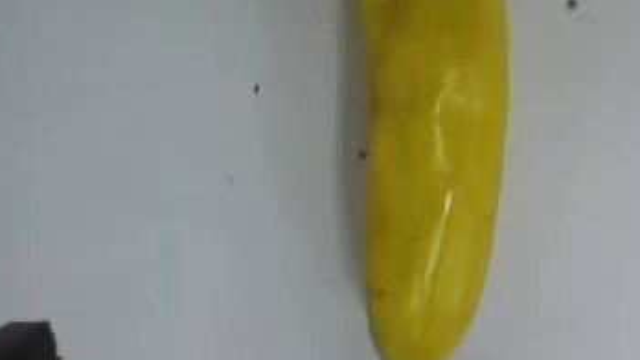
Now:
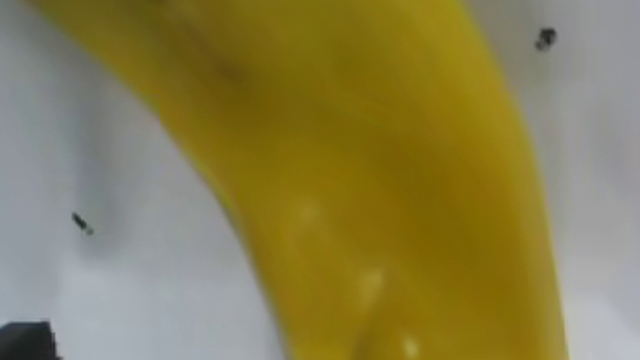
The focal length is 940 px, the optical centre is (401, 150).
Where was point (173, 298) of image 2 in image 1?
[282, 9]
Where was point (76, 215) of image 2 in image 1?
out of view
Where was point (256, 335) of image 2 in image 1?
[329, 32]
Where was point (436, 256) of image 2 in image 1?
out of view
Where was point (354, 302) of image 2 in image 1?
out of view
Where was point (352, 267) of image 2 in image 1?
out of view
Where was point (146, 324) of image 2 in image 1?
[266, 25]
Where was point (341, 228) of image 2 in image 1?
out of view
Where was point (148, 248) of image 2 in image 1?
out of view
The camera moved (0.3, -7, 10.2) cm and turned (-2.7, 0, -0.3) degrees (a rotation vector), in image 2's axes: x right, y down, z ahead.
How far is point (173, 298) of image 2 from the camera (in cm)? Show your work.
Match in image 1: (282, 9)
Lens distortion: small
Without the rotation = (282, 9) rotated by (2.7, 0, 0.3) degrees = (282, -37)
Disparity in y = -37 - 298 = -335 px
Pixels from centre = -37 - 150 = -187 px
Depth = (focal length × move down - pixels from centre × move ahead) / disparity = (940 × (-7) - (-187) × 10.2) / (-335) = (-6580 - (-1907.4)) / (-335) = -4672.6 / (-335) = 13.9 cm
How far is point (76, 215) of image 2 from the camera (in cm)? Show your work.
Match in image 1: out of view, so can't triangulate
Estimated depth ≈ 13.6 cm
